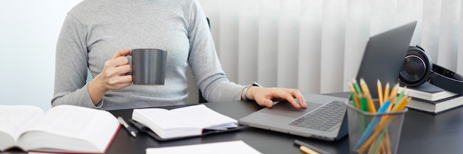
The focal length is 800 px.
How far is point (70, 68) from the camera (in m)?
2.212
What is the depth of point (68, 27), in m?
2.247
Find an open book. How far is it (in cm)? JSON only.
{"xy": [183, 121], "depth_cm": 179.1}
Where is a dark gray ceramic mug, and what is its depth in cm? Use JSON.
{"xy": [148, 66], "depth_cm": 189.8}
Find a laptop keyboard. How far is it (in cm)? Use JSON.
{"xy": [322, 117], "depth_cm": 185.8}
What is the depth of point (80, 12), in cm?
228.6
